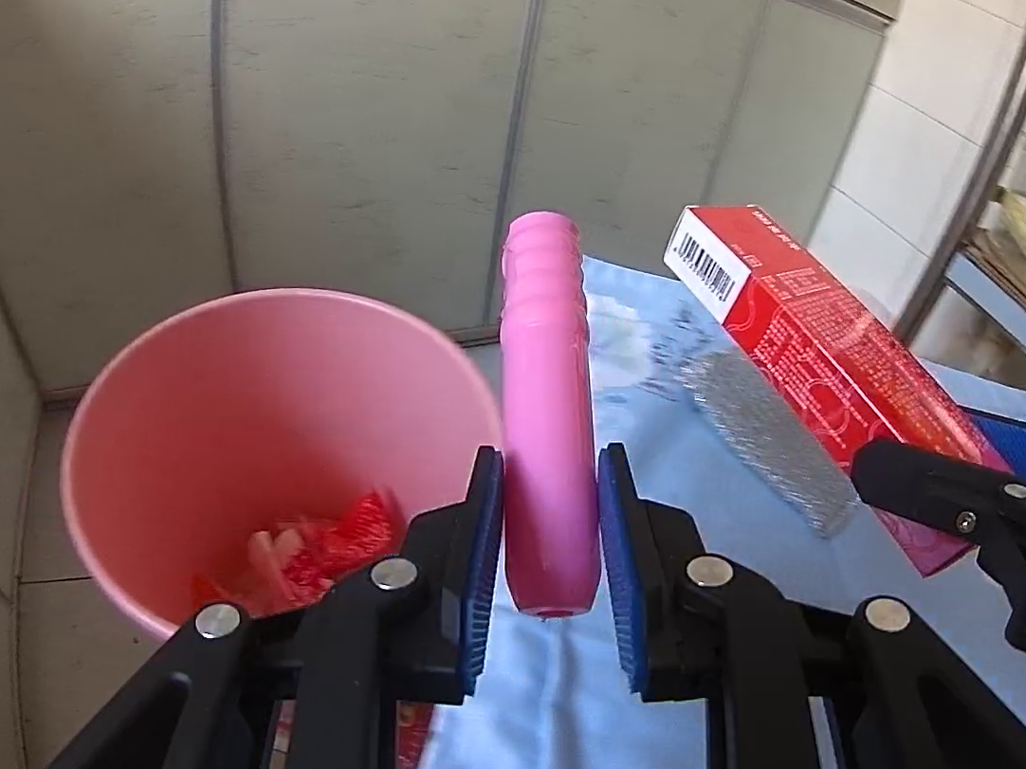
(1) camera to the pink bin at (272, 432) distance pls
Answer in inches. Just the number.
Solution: 14.1
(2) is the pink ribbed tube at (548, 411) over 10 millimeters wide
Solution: Yep.
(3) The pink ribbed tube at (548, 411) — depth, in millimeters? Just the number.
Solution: 131
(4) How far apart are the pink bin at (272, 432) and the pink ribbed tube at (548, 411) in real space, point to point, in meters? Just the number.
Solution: 0.301
